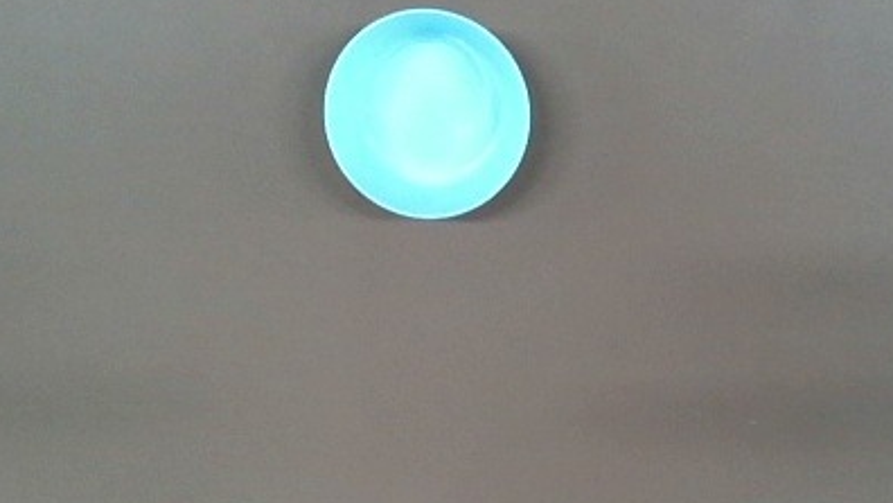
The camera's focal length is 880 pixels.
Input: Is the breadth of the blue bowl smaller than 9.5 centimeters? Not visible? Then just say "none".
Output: no
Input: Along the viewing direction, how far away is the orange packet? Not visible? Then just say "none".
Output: none
